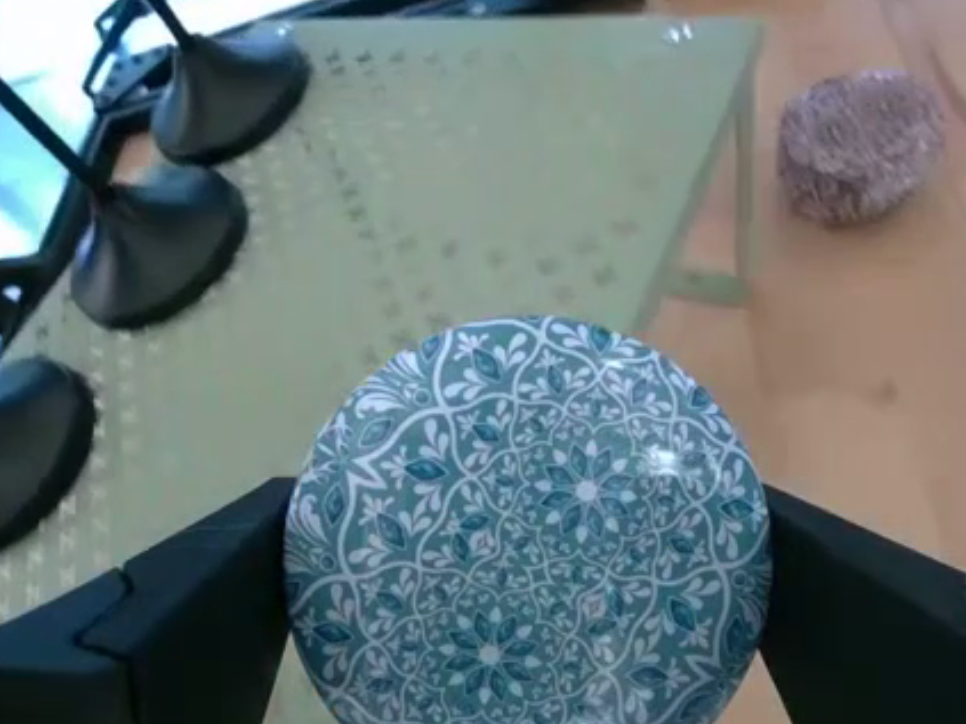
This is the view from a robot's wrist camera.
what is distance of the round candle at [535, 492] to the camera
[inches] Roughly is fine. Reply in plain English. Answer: Roughly 4 inches from the viewpoint.
